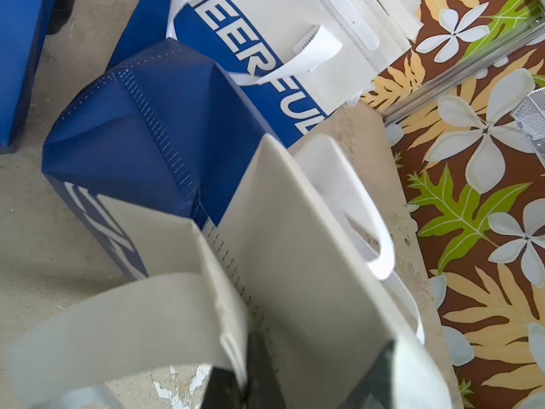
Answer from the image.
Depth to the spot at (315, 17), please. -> about 251 mm
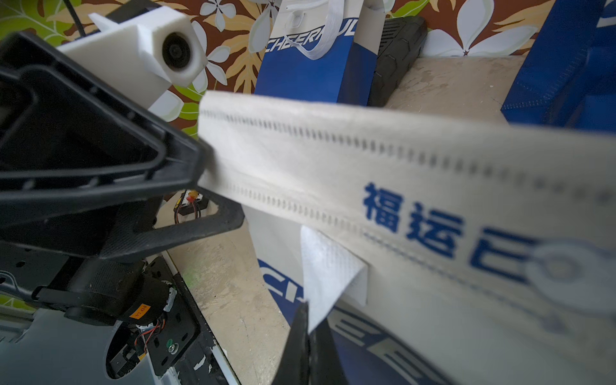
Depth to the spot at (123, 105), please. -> about 80 mm
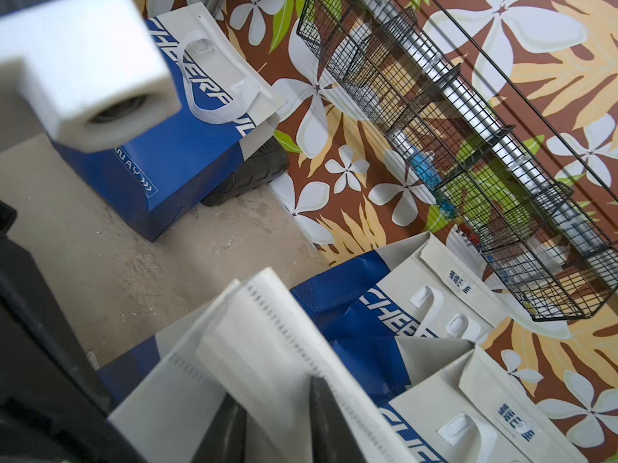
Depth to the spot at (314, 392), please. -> about 85 mm
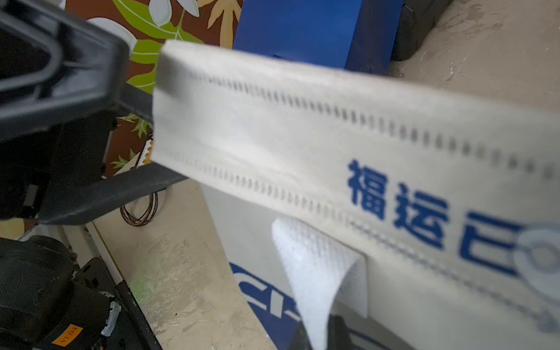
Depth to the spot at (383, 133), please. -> about 62 mm
